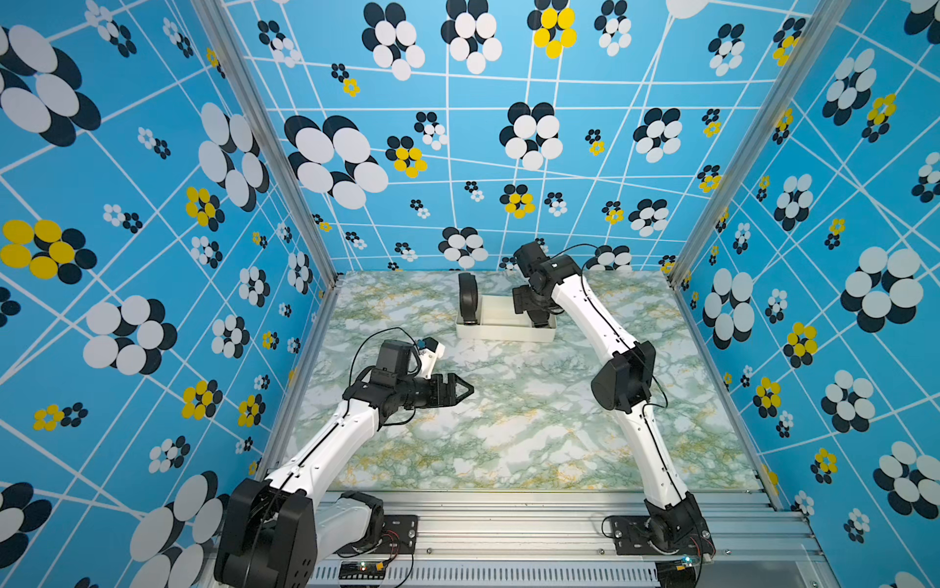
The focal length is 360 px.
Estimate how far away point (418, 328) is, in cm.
110.1
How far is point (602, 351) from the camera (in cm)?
64.4
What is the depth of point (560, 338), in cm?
107.3
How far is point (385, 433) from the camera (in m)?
0.897
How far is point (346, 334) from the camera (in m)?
1.085
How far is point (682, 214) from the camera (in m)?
1.074
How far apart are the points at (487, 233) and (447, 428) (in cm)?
60.0
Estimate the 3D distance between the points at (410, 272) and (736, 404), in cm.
105.4
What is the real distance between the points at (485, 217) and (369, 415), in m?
0.717
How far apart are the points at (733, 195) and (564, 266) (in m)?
0.624
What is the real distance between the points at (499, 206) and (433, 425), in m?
0.640
